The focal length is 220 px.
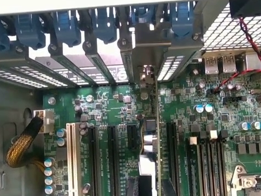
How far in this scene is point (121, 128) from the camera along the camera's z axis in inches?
8.95

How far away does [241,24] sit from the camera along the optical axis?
0.114 meters

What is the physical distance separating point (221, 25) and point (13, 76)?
15.4 cm

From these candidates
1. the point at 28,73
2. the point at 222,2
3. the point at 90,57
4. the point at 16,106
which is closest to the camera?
the point at 222,2

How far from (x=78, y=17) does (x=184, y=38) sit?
0.197 feet

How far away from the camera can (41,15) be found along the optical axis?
0.115 m

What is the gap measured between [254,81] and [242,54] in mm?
39

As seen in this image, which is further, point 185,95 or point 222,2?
point 185,95

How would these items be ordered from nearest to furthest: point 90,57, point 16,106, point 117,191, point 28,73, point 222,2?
point 222,2
point 90,57
point 28,73
point 16,106
point 117,191

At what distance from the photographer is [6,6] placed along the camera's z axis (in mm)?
84

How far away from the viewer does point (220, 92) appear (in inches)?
8.89

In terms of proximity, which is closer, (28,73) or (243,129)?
(28,73)

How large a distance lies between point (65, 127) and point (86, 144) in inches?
1.14

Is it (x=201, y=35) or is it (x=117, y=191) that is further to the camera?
(x=117, y=191)

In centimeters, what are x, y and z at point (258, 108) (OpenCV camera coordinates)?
(13.5, 1.1, 22.4)

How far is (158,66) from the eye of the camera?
6.31 inches

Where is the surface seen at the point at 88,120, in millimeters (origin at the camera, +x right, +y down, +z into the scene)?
(-44, 24, 230)

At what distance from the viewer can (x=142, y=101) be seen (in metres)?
0.230

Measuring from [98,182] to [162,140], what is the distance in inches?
3.13

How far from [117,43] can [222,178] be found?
7.01 inches

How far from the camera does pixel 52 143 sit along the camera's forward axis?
227mm

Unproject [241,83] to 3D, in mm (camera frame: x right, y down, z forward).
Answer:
(117, -15, 225)

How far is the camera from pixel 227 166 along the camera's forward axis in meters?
0.219
